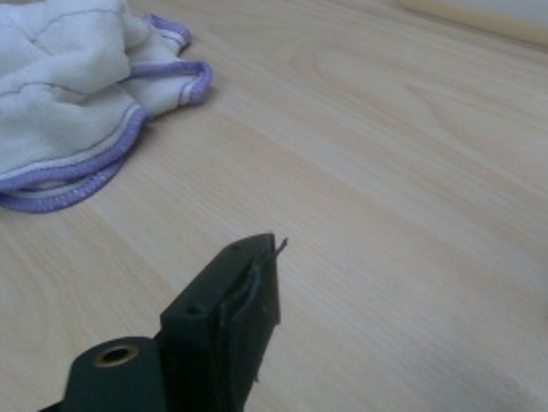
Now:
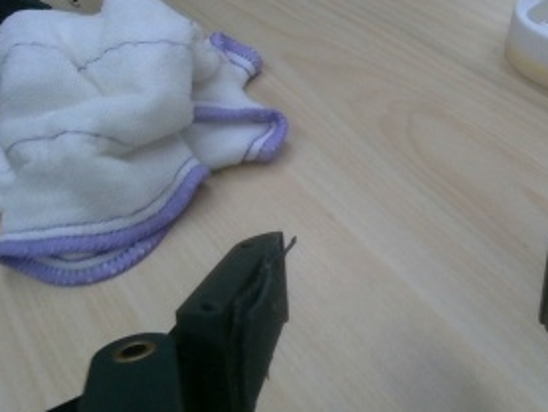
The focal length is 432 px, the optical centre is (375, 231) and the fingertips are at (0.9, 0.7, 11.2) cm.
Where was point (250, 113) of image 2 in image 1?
[179, 65]
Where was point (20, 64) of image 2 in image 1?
out of view
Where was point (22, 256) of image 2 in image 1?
[8, 192]
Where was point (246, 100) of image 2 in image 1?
[176, 58]
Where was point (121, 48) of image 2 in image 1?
[62, 19]
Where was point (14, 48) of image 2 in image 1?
out of view
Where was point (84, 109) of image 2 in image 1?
[38, 66]
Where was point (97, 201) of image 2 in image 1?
[61, 137]
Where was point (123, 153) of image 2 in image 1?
[77, 101]
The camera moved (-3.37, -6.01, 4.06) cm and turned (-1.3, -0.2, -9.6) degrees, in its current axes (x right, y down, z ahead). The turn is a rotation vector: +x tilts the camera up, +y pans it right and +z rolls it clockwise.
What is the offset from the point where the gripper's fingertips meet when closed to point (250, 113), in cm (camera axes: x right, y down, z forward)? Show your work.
In image 1: (179, 65)
Lens distortion: small
With the camera's turn undone = (179, 65) rotated by (1.3, 0.2, 9.6) degrees = (210, 23)
Parallax in y = 23 − 113 = -90 px
Pixels from centre = 23 − 231 = -208 px
Depth = (focal length × move down − pixels from centre × move ahead) / parallax = (432 × (-6.01) − (-208) × 4.06) / (-90) = (-2596.32 − (-844.48)) / (-90) = -1751.84 / (-90) = 19.5 cm
Right of the camera = (x − centre x) × depth / focal length = (250 − 375) × 19.5 / 432 = -5.6 cm
Down from the camera = (y − centre y) × depth / focal length = (113 − 231) × 19.5 / 432 = -5.3 cm
From the fingertips = (right, down, depth) − fingertips = (-5.6, -5.3, 19.5) − (0.9, 0.7, 11.2) = (-6.5, -6.0, 8.3) cm
Would the fingertips close on that exact spot? no
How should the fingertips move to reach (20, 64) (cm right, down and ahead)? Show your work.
In image 1: out of view, so can't triangulate
Estimated depth ≈ 15.2 cm
Right of the camera ≈ -12.6 cm
Down from the camera ≈ -6.0 cm
From the fingertips = (right, down, depth) − fingertips = (-12.6, -6.0, 15.2) − (0.9, 0.7, 11.2) = (-13.5, -6.7, 4.0) cm
Would the fingertips close on that exact spot? no
